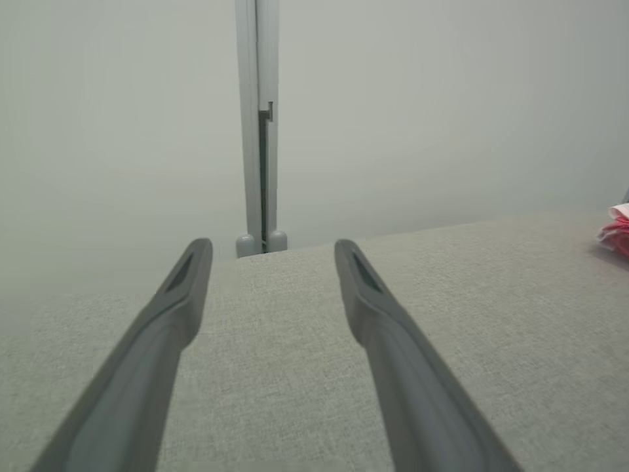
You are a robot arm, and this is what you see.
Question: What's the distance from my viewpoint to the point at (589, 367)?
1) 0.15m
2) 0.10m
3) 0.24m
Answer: 3)

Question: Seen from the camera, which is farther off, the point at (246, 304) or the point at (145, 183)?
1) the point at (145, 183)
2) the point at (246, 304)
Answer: 1)

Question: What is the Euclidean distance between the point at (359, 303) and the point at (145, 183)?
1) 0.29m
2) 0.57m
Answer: 2)

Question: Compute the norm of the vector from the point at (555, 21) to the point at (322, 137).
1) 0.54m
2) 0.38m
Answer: 1)

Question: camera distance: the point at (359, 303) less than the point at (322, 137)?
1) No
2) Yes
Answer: 2)

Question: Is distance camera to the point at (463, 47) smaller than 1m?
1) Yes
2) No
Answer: 1)

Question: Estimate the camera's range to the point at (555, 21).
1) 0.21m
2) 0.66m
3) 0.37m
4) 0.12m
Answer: 2)

